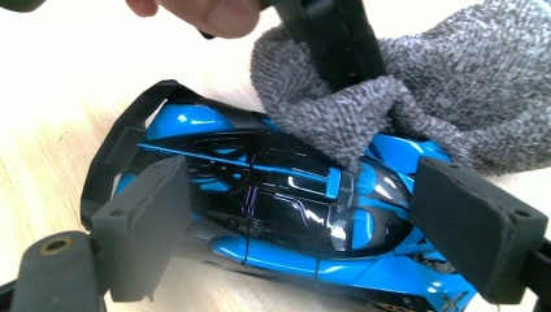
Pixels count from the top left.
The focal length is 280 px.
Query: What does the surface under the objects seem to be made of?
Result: Light wood, or a wood-look material.
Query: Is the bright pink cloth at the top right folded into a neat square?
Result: No, the cloth is grey and bunched up.
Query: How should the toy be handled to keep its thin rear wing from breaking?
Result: Grip the main body gently, not the wing.
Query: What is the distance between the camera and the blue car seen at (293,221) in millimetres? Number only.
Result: 94
